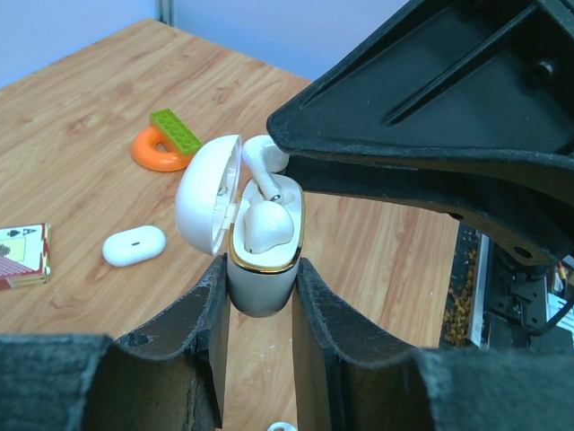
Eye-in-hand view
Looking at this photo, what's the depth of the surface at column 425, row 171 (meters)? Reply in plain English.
The surface at column 425, row 171 appears at a camera distance of 0.15 meters.
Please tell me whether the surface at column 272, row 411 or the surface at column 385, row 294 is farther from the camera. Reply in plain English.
As for the surface at column 272, row 411 and the surface at column 385, row 294, the farther away is the surface at column 385, row 294.
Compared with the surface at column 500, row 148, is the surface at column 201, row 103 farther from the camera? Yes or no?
yes
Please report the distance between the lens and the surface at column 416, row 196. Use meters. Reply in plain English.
The distance between the lens and the surface at column 416, row 196 is 0.15 meters.
